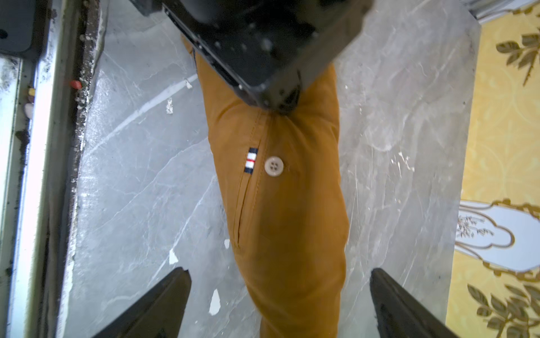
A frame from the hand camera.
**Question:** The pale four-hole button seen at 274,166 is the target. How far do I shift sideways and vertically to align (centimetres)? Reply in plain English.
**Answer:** Move 0.1 cm left and 3.1 cm up.

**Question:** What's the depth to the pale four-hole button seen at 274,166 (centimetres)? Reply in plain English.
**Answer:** Its depth is about 13.0 cm.

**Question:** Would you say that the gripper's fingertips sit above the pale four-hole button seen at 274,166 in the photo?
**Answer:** No.

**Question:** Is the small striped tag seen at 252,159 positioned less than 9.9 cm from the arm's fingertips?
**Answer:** yes

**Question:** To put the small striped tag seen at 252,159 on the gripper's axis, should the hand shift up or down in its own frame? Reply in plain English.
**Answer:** Move up.

